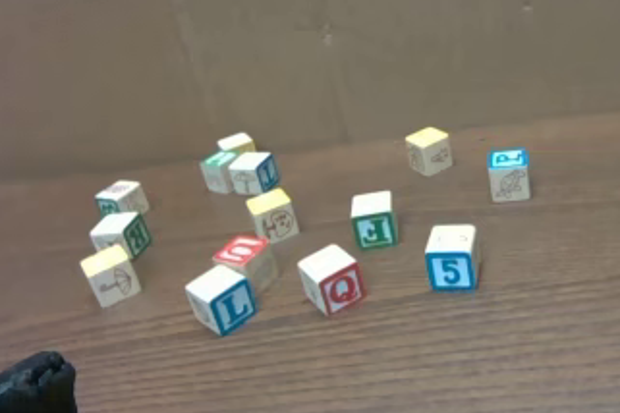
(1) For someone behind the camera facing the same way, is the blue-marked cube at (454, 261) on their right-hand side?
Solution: Yes.
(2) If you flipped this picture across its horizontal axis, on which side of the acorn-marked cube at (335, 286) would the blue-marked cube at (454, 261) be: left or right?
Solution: Right.
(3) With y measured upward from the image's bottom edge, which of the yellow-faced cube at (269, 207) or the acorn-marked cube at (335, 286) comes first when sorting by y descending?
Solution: The yellow-faced cube.
